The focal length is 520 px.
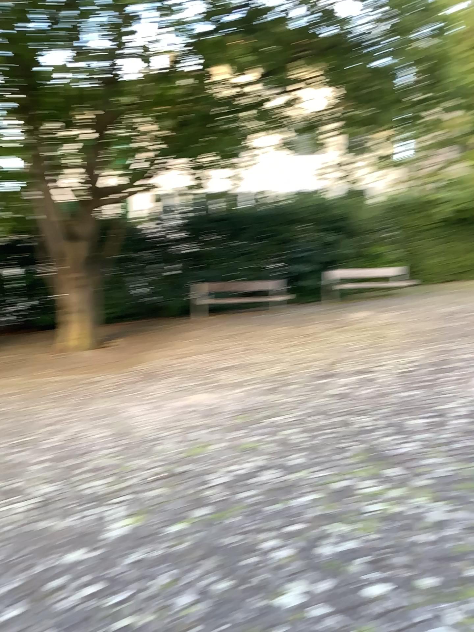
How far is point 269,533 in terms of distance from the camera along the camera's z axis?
8.13 feet

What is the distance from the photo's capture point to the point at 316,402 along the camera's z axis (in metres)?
4.56

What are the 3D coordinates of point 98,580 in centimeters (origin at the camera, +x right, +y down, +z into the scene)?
(-58, 115, 221)

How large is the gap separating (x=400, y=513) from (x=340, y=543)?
1.31 feet

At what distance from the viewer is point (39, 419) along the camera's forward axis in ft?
15.5

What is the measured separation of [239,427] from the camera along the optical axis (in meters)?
4.09

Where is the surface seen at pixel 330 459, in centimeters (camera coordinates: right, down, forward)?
(60, 94, 330)

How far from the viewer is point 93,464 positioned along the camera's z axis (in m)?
3.55

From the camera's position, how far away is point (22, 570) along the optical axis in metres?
2.35

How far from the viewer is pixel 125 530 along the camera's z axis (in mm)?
2623

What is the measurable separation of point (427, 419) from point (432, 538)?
1.63 m

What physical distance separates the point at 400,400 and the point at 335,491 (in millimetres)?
1736

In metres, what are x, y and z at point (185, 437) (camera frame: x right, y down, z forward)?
(-0.39, 0.97, 3.97)

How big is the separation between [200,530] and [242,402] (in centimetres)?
225

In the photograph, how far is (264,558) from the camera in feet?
7.46

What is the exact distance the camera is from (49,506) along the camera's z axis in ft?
9.72
